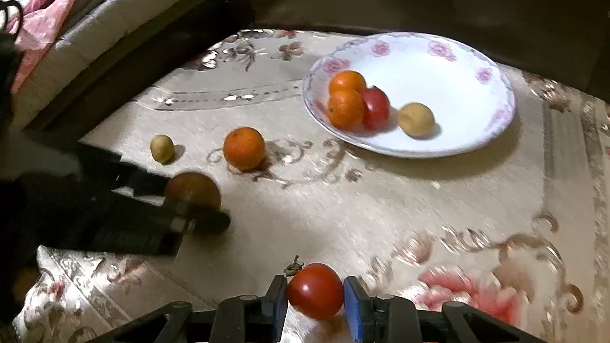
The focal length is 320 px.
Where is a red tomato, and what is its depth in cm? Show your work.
Location: (315, 290)
Opposite edges: (297, 272), (337, 312)
Size in pixels = sqrt((337 - 297)^2 + (312 - 272)^2) = 57 px
Real size: about 2.5 cm
Distance from the camera = focal length * real size / size in pixels = 320 * 2.5 / 57 = 14.0 cm
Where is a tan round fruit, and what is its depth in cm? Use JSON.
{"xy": [415, 118], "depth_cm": 22.3}
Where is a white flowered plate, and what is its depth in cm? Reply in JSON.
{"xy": [436, 72], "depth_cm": 27.8}
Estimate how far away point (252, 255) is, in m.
0.211
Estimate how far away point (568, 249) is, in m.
0.166
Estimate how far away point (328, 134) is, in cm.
26.6
